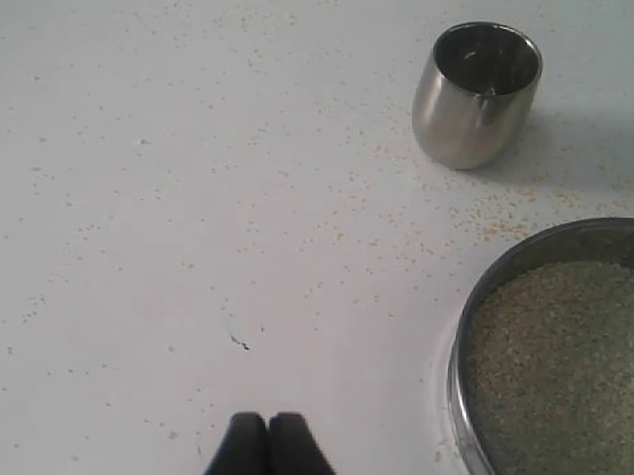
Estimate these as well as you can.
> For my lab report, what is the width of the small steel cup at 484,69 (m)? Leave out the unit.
0.07
